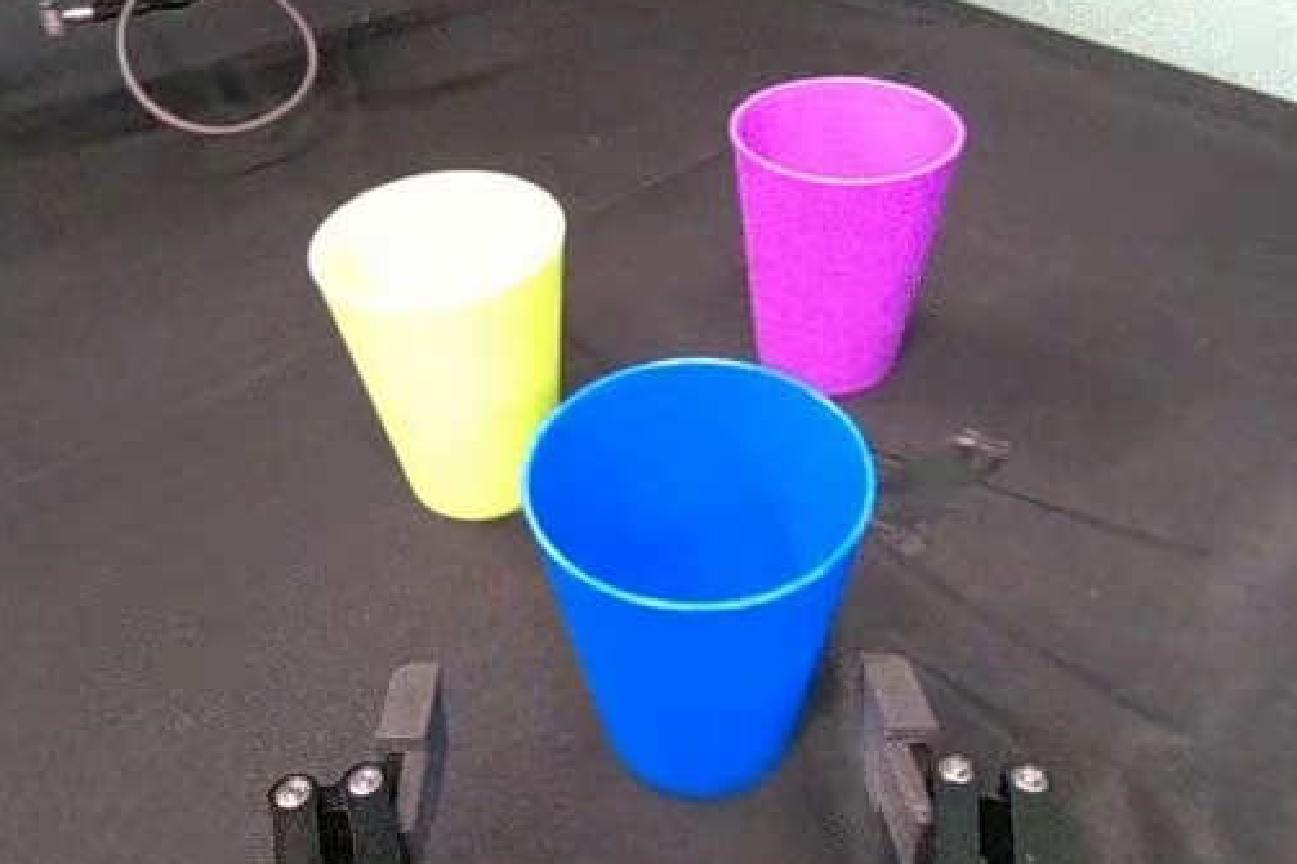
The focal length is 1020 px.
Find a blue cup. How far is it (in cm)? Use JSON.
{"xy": [697, 488], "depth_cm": 23.3}
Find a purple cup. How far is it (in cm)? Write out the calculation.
Location: (859, 140)
Edges: (741, 199), (925, 257)
Apparent size = √((925 - 741)² + (257 - 199)²) = 193 px
True size ≈ 5.4 cm
Depth = focal length × true size / apparent size = 1020 × 5.4 / 193 = 28.5 cm
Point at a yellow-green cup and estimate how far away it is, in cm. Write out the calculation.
Location: (434, 266)
Edges: (437, 174), (437, 511)
Apparent size = 511 - 174 = 337 px
True size ≈ 9.4 cm
Depth = focal length × true size / apparent size = 1020 × 9.4 / 337 = 28.5 cm
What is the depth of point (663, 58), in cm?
52.5
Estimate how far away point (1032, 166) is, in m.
0.415
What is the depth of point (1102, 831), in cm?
21.0
